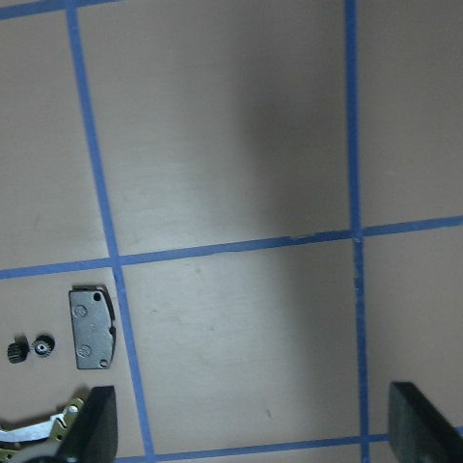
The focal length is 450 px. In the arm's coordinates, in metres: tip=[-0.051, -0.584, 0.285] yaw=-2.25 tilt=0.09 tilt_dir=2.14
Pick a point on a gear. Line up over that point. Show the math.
Gear: at (43, 344)
Going straight down, the gripper lands at: (237, 233)
Gap right in the image ≈ -0.204 m
Gap up in the image ≈ -0.116 m
Image right, in the arm's axes = (cos(yaw), sin(yaw)) = (cos(-2.25), sin(-2.25)) = (-0.628, -0.778)
Image up, in the arm's axes = (-sin(yaw), cos(yaw)) = (0.778, -0.628)
Move = gap right × image right + gap up × image up = -0.204 × (-0.628, -0.778) + (-0.116) × (0.778, -0.628) = (0.038, 0.232) m
Goal = tip + move = (-0.051, -0.584) + (0.038, 0.232) = (-0.013, -0.352) m
Length of the move = √(0.038² + 0.232²) = 0.235 m
Lined up before moving (within 0.02 m)? 0.235 ≥ 0.02, so no
